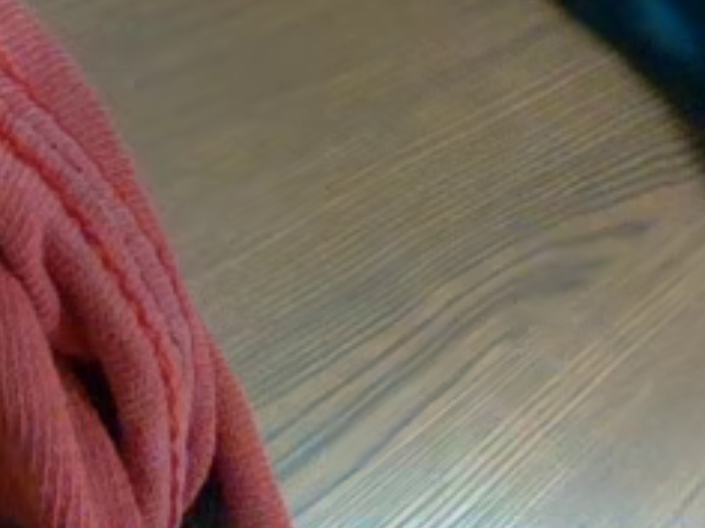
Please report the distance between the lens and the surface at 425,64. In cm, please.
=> 38.6 centimetres.
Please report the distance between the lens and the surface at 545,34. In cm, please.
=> 43.9 centimetres.
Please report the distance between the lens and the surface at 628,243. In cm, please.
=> 40.0 centimetres.
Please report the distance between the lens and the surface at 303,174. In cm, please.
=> 32.4 centimetres.
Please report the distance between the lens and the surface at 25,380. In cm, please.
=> 8.3 centimetres.
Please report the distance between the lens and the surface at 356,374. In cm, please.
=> 29.9 centimetres.
